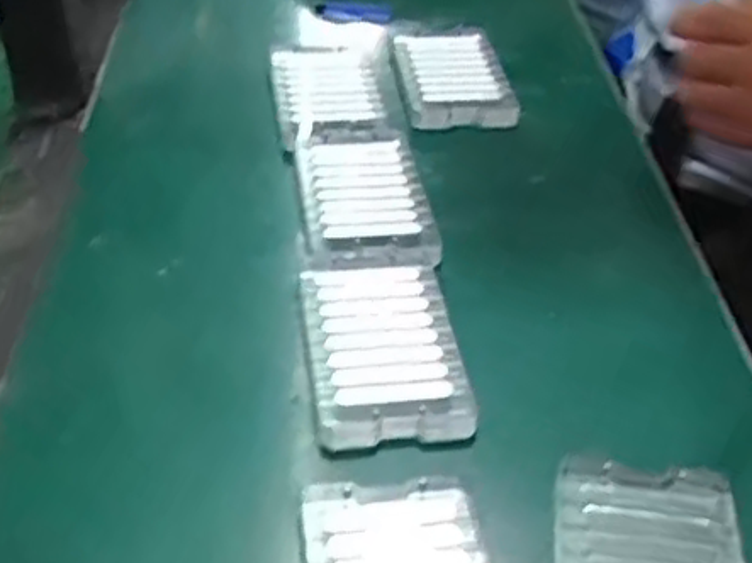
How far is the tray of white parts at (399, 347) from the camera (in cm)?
47.1
